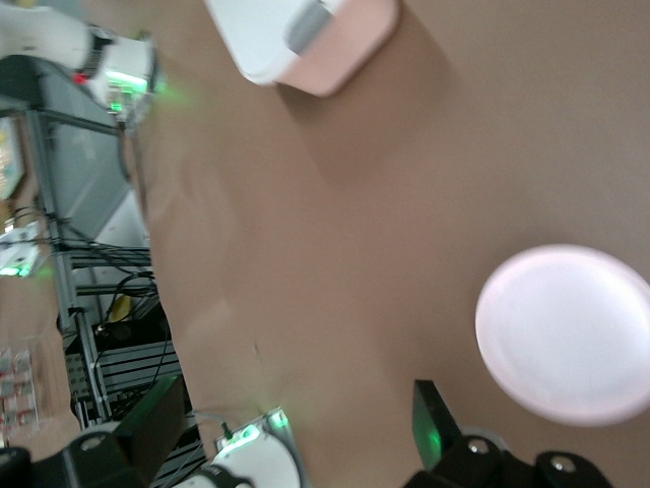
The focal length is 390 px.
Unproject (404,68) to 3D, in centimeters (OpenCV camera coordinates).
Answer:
(11.3, -26.0, 57.5)

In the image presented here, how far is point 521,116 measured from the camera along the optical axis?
0.476 metres

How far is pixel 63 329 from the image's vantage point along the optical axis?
55.33 inches

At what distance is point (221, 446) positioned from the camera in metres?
0.723

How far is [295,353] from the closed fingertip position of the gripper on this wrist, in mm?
540

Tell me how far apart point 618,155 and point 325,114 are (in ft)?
1.371

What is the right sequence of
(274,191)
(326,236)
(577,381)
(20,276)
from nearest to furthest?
(577,381) → (326,236) → (274,191) → (20,276)

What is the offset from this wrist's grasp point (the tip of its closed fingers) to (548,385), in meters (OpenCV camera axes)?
(0.263, 0.100, 0.280)

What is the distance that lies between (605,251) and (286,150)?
0.508m

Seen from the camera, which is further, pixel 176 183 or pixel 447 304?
pixel 176 183

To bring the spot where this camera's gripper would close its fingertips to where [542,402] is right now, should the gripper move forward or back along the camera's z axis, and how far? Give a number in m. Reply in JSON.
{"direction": "forward", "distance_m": 0.277}

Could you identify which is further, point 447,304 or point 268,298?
point 268,298

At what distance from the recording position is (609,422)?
0.413 m

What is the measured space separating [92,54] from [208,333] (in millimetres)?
733

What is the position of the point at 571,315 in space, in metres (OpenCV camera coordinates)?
(0.271, 0.078, 0.434)

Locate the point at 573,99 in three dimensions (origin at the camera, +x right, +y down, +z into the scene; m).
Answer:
(0.280, -0.167, 0.443)

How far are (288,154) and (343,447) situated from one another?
0.502m

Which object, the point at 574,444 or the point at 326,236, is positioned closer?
the point at 574,444

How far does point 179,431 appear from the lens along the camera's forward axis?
0.476ft

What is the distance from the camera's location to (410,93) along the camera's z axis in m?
0.568

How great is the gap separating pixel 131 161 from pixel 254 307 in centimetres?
62.4

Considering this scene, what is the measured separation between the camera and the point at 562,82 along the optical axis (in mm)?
451

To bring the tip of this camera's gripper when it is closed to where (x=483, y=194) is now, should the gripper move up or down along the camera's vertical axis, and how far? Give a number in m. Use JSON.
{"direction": "up", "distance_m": 0.125}

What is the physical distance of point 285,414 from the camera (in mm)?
695

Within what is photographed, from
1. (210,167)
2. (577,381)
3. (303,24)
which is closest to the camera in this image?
(577,381)

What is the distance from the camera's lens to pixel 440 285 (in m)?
0.532

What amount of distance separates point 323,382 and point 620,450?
39.3cm
